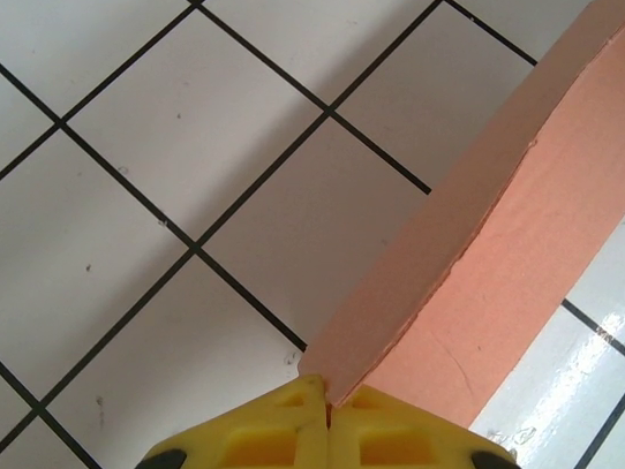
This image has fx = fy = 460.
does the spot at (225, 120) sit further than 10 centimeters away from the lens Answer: Yes.
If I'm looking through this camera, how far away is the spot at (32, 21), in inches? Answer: 10.0 inches.
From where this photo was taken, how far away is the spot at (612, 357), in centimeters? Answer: 21.2 centimeters.
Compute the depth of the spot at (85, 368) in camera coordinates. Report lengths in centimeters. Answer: 21.0 centimeters.
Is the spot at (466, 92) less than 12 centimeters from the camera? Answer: No.
